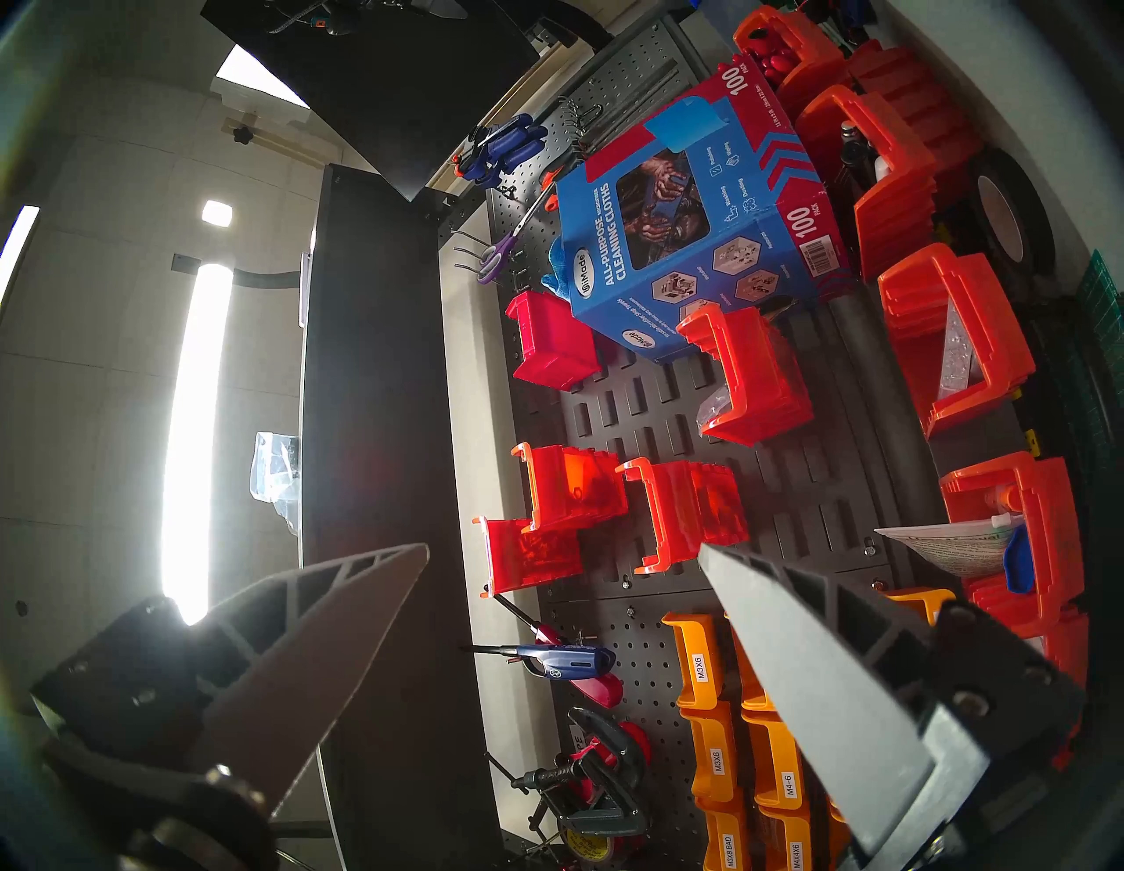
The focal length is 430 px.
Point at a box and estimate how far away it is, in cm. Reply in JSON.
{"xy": [704, 204], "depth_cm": 33.5}
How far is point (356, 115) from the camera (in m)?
0.661
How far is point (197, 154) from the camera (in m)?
1.761
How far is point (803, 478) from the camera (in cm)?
44.0
